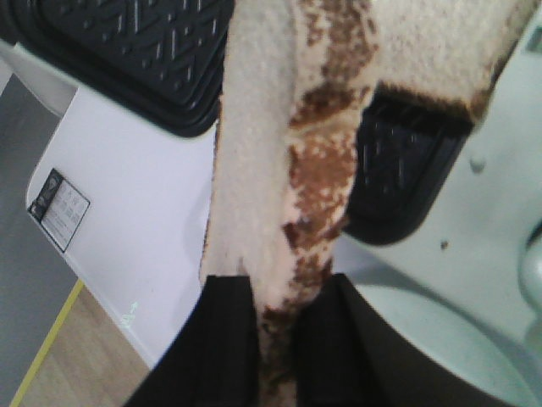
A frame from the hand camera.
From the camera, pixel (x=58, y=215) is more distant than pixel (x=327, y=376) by 18 in.
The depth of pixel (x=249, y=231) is 4 in.
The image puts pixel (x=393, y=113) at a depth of 10 in.
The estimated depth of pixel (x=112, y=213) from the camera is 19 in.
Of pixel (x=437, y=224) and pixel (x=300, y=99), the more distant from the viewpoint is pixel (x=437, y=224).
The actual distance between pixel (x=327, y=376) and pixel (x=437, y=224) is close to 6 in.
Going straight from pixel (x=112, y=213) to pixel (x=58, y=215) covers 4 in.
